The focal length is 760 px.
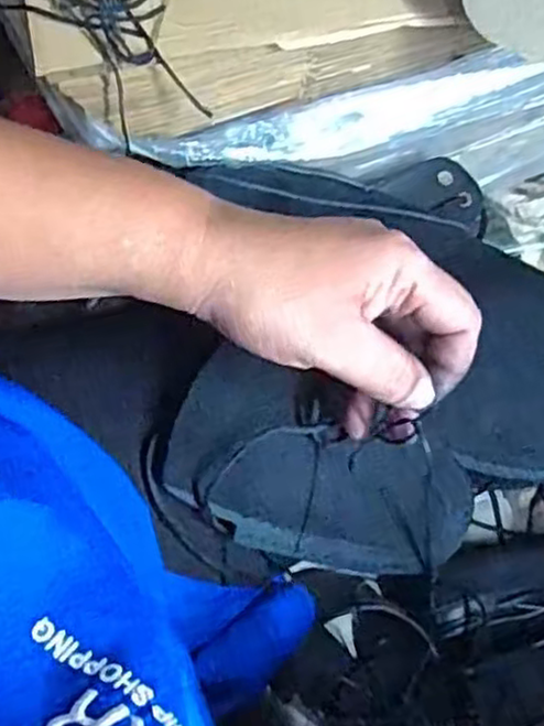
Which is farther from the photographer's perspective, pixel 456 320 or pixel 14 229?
pixel 456 320

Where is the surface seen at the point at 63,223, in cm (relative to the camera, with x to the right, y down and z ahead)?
(-7.4, -5.0, 26.7)

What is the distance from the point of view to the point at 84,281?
28.3cm

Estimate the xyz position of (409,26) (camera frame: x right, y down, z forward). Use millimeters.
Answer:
(70, -170, 369)

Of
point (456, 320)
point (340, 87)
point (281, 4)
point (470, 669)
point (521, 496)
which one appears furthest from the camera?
point (521, 496)

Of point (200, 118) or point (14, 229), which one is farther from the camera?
point (200, 118)

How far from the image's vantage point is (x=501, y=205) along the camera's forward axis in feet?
2.099

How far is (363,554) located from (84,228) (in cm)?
21.6

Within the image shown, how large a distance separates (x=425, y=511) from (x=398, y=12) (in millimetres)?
248

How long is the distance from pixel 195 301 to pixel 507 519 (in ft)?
1.920

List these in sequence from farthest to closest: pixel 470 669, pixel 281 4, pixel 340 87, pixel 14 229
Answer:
pixel 470 669 > pixel 340 87 > pixel 281 4 > pixel 14 229

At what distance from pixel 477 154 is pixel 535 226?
5.67 inches

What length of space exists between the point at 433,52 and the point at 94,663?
0.339m

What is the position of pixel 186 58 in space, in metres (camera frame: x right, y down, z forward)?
(-0.042, -0.150, 0.361)

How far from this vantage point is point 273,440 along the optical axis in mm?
355

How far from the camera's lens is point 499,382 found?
398 mm

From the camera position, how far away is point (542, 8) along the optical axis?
32.3 cm

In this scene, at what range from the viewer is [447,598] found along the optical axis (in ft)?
2.308

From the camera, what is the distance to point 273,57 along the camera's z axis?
14.54 inches

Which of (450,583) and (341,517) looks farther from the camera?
(450,583)

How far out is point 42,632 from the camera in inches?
8.21

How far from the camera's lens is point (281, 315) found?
0.272 meters

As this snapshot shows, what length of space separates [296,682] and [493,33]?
21.96 inches
